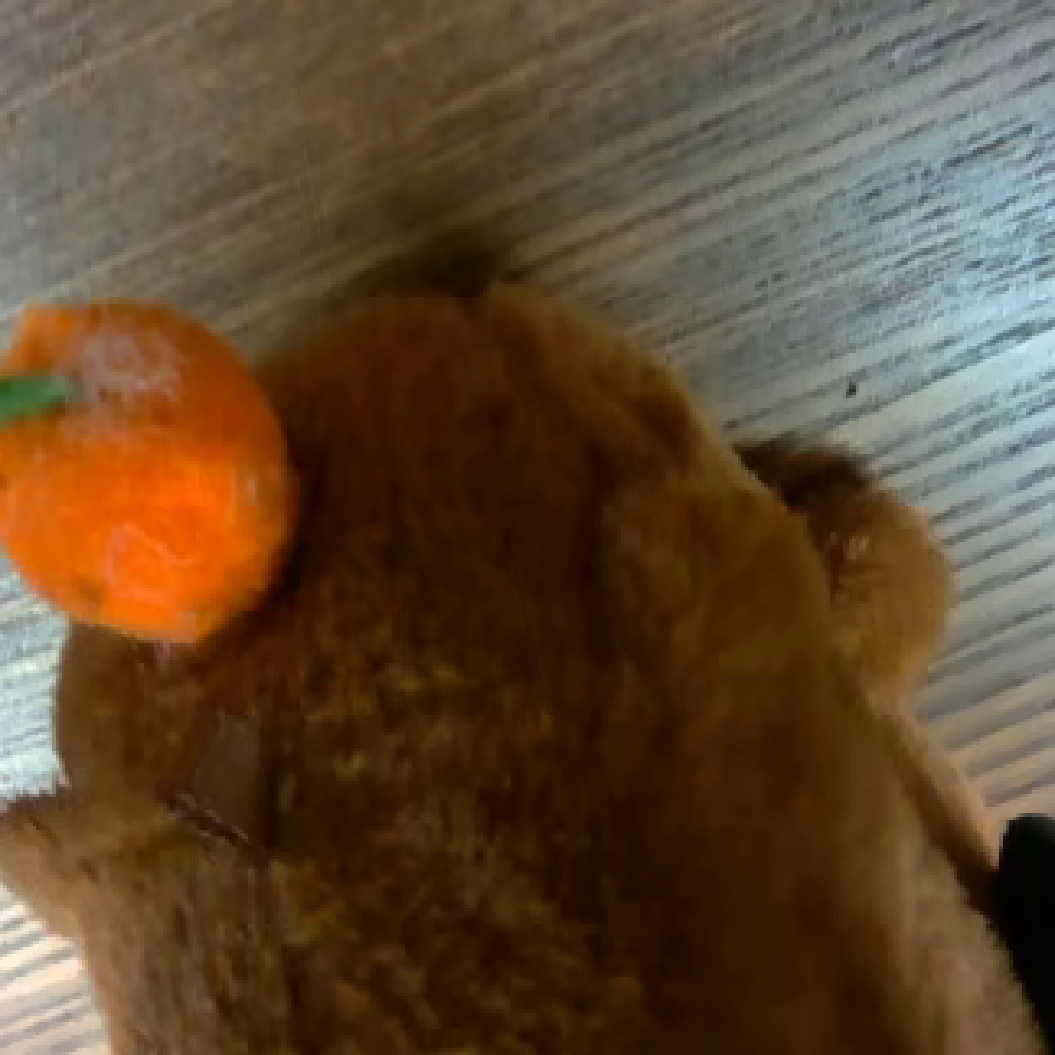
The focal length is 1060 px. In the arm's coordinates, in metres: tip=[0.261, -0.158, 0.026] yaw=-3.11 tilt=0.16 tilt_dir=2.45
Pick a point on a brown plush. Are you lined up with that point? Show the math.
Brown plush: pixel (534, 805)
Going straight down, the gripper lands at: (463, 595)
Offset right in the image ~ 0.002 m
Offset up in the image ~ 0.019 m, ignoring height (the point only appears below the landing spot because of the viewpoint)
Image right, in the arm's axes = (cos(yaw), sin(yaw)) = (cos(-3.11), sin(-3.11)) = (-1.000, -0.032)
Image up, in the arm's axes = (-sin(yaw), cos(yaw)) = (0.032, -1.000)
Move = offset right * image right + offset up * image up = 0.002 * (-1.000, -0.032) + 0.019 * (0.032, -1.000) = (-0.001, -0.019) m
New position = tip + move = (0.261, -0.158) + (-0.001, -0.019) = (0.260, -0.177) m
Distance to move = sqrt((-0.001)**2 + (-0.019)**2) = 0.019 m
Lined up (within 0.02 m)? 0.019 < 0.02, so yes
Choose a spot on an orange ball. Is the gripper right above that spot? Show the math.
Orange ball: pixel (135, 494)
Going straight down, the gripper lands at: (463, 595)
Offset right in the image ~ -0.025 m
Offset up in the image ~ 0.039 m
Image right, in the arm's axes = (cos(yaw), sin(yaw)) = (cos(-3.11), sin(-3.11)) = (-1.000, -0.032)
Image up, in the arm's axes = (-sin(yaw), cos(yaw)) = (0.032, -1.000)
Move = offset right * image right + offset up * image up = -0.025 * (-1.000, -0.032) + 0.039 * (0.032, -1.000) = (0.026, -0.038) m
New position = tip + move = (0.261, -0.158) + (0.026, -0.038) = (0.287, -0.196) m
Distance to move = sqrt(0.026**2 + (-0.038)**2) = 0.046 m
Lined up (within 0.02 m)? 0.046 >= 0.02, so no
